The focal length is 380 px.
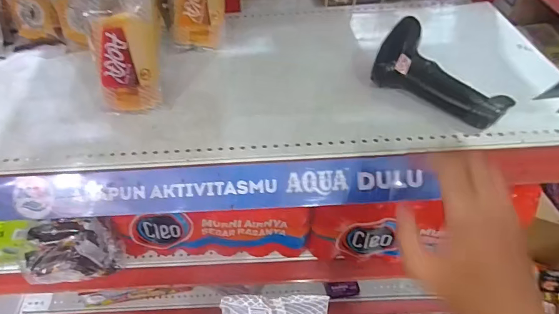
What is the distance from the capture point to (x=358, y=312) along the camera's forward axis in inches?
28.93

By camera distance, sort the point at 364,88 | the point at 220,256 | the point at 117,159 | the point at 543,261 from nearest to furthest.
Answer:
the point at 117,159
the point at 364,88
the point at 220,256
the point at 543,261

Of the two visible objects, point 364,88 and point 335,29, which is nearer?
point 364,88

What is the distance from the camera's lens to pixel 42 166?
394 millimetres

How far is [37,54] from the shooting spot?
0.556m

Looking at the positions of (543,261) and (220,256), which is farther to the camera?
(543,261)

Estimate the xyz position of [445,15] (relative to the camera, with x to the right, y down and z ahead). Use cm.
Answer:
(26.0, -22.5, 67.4)

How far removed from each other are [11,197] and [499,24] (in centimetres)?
72.2

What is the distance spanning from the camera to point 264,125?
1.515ft

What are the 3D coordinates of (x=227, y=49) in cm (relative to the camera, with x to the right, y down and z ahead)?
(-8.0, -16.0, 57.4)

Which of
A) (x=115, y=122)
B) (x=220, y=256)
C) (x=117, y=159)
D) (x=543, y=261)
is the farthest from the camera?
(x=543, y=261)

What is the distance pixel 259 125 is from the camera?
0.462 meters

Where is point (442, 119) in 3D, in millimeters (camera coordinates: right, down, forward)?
(189, -43, 489)

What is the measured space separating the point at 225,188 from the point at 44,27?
0.405 meters

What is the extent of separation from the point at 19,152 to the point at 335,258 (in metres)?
0.477

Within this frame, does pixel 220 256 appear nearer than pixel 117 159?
No

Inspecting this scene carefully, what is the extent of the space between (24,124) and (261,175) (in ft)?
1.018

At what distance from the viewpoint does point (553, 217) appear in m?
1.200

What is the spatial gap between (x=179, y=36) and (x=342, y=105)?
9.88 inches

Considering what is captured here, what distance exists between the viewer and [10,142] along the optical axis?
1.386 ft

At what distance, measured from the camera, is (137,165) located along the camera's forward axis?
0.413m

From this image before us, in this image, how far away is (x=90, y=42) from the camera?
0.412 m

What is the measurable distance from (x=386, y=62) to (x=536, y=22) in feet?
5.273
